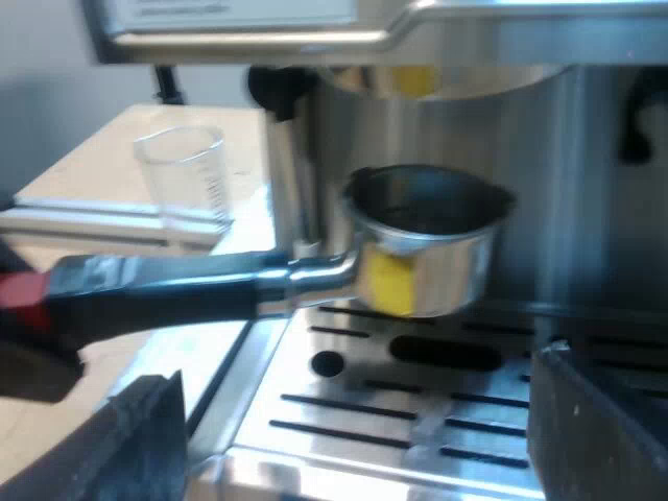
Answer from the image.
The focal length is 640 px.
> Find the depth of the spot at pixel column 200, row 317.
around 228 millimetres
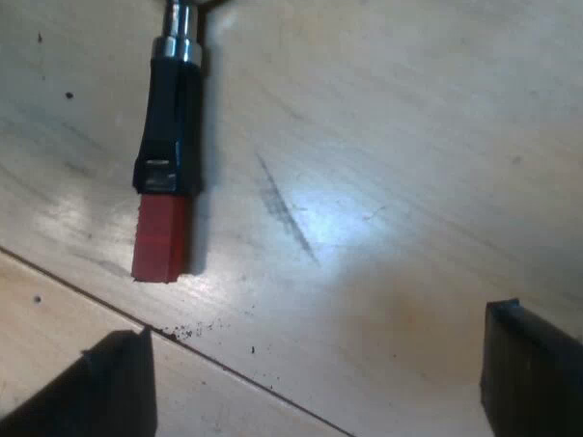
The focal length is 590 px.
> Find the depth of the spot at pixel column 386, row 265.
around 311 millimetres
